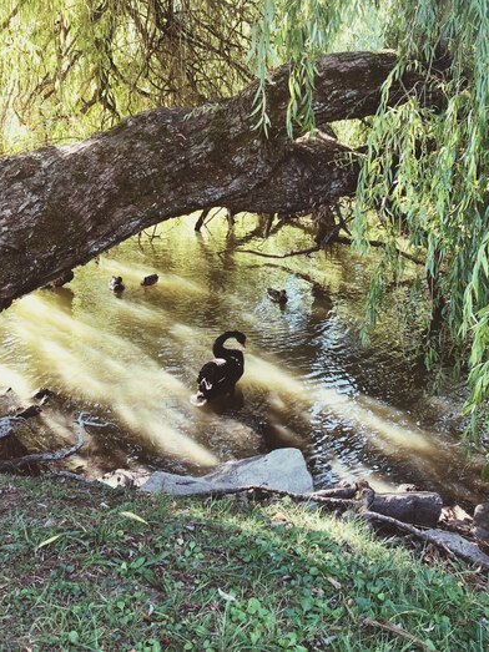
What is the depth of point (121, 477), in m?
4.258
